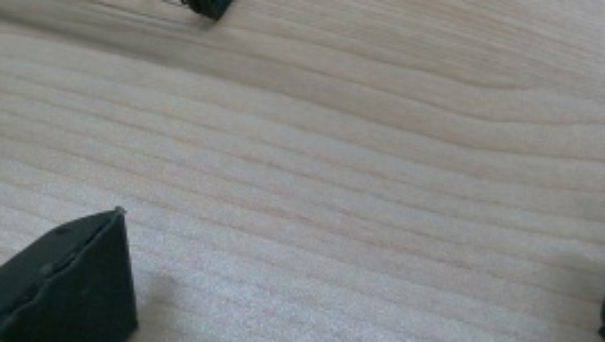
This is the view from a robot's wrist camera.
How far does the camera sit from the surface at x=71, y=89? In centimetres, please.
It's roughly 12.6 centimetres from the lens.
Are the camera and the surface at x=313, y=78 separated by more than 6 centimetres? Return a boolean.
True
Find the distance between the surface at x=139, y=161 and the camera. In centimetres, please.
Maybe 11.5 centimetres.
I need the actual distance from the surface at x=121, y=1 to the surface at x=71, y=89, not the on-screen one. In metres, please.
Straight line: 0.031 metres.
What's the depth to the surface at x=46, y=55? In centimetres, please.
It's about 13.2 centimetres away.
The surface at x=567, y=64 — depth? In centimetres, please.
Depth: 12.4 centimetres.
